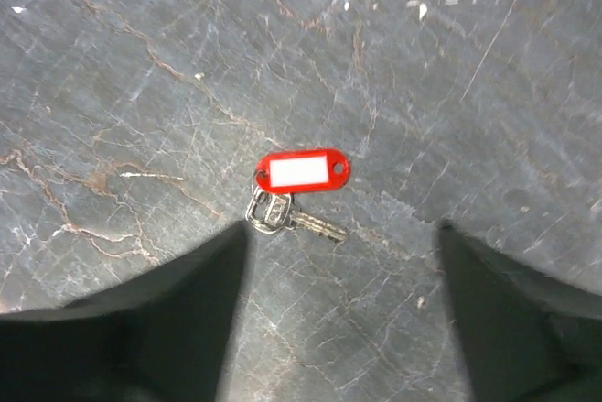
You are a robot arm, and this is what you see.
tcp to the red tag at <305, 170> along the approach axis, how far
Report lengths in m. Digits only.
0.055
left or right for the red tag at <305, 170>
left
